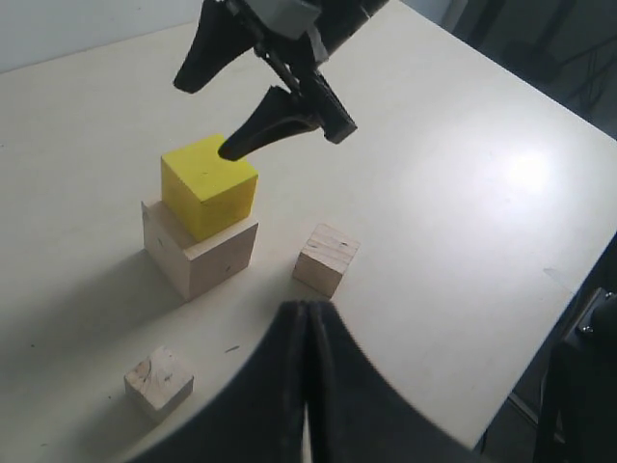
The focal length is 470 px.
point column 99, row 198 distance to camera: 52.8 centimetres
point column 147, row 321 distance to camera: 45.0 centimetres
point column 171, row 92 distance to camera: 66.6 centimetres
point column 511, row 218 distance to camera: 64.8 centimetres
